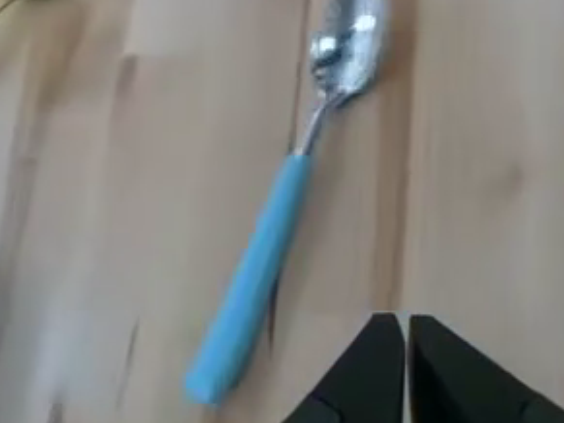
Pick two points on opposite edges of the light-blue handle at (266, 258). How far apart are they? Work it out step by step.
Real size ≈ 9.0 cm
Endpoints: (201, 402), (311, 161)
Size in pixels = √((311 − 201)² + (402 − 161)²) = 265 px
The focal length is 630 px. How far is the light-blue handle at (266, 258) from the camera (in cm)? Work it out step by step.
Depth = focal length × real size ÷ size in pixels = 630 × 9.0 ÷ 265 = 21.4 cm
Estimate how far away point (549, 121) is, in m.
0.201
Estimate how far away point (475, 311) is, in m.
0.191
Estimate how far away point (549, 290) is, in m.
0.186
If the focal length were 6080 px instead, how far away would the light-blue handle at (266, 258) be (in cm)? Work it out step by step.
Depth = focal length × real size ÷ size in pixels = 6080 × 9.0 ÷ 265 = 206.5 cm
